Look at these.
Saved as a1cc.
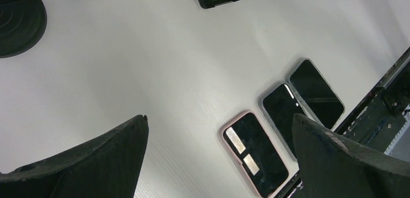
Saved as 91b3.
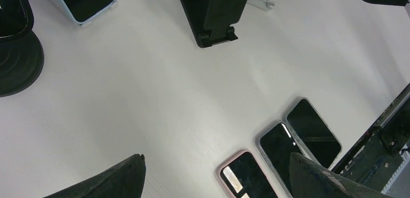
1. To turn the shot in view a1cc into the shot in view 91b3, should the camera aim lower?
no
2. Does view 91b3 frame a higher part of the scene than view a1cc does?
yes
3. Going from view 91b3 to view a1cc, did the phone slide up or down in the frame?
up
